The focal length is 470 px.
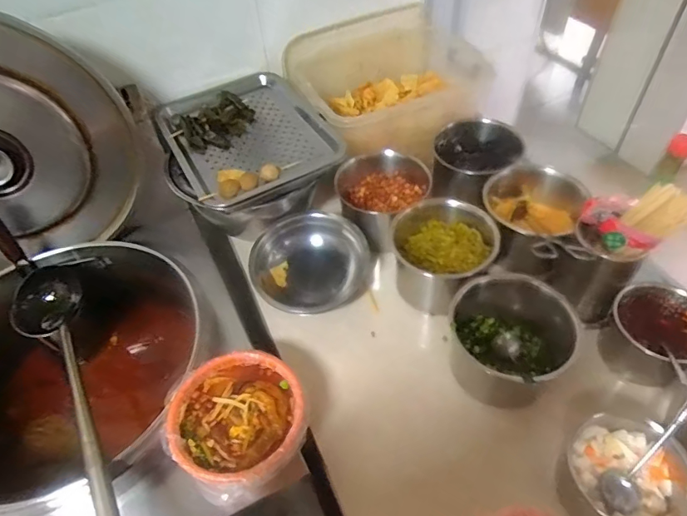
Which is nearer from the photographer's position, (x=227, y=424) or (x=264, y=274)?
(x=227, y=424)

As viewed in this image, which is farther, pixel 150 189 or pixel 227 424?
pixel 150 189

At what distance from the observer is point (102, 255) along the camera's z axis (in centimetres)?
92.7

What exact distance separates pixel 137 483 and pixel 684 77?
229.2 centimetres

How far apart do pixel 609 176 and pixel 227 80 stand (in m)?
2.066

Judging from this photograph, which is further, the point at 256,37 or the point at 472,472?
the point at 256,37

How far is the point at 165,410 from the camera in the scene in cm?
63.9

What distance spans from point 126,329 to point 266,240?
18.12 inches

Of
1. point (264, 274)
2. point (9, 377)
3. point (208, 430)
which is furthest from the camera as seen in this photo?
point (9, 377)

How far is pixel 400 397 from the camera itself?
725 millimetres

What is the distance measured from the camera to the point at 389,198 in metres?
0.967

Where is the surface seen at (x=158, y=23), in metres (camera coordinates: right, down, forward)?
(-0.323, -0.405, 0.846)

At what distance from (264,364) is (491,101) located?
3.204 ft

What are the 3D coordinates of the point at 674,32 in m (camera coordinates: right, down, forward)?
(1.278, -0.864, 1.859)

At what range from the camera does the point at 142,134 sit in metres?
0.897

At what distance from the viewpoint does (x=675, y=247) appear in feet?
7.782

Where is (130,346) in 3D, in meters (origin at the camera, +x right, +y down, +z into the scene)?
(-0.492, 0.208, 1.077)

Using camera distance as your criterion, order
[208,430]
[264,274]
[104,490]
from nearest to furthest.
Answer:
[104,490]
[208,430]
[264,274]

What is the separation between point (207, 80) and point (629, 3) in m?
1.872

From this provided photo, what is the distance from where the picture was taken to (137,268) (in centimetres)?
99.4

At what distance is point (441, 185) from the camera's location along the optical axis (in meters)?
0.997

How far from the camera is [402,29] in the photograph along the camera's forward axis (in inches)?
40.46

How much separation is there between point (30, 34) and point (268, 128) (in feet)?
1.609
